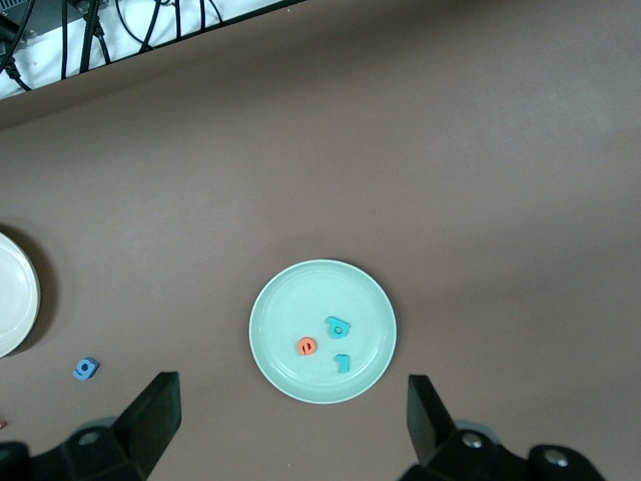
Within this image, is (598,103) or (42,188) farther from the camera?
(42,188)

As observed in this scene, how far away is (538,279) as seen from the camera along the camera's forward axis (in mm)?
530

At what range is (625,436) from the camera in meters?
0.536

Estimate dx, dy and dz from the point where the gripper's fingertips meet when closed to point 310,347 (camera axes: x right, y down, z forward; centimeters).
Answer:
(-0.6, 8.7, 37.8)

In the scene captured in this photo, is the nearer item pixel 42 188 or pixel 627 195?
pixel 627 195

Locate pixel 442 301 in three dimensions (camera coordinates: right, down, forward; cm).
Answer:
(16.5, 8.2, 53.7)

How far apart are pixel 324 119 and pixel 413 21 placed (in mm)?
177

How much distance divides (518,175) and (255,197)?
0.360 metres

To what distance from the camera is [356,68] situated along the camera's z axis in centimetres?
52.4

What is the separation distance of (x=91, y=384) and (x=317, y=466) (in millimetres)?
354

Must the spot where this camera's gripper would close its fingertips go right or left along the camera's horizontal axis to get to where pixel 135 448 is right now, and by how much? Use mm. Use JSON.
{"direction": "left", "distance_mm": 45}

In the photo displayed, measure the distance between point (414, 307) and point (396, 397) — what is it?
132mm

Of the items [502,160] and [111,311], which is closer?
[502,160]

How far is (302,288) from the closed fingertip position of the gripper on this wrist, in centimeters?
37.6

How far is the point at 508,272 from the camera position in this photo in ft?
1.742

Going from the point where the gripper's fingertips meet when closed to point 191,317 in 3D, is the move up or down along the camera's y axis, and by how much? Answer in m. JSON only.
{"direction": "down", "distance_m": 0.048}

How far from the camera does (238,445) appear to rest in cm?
56.3

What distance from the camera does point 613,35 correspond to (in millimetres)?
508

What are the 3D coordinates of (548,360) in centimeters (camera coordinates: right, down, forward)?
(31.4, 16.5, 53.5)

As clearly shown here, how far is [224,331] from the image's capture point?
1.814 feet

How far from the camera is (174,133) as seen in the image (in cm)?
53.9

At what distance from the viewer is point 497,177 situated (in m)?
0.524

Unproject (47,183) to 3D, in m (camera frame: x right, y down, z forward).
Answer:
(-0.396, -0.084, 0.551)

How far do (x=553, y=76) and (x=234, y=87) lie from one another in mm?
431

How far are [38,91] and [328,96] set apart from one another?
1.350ft
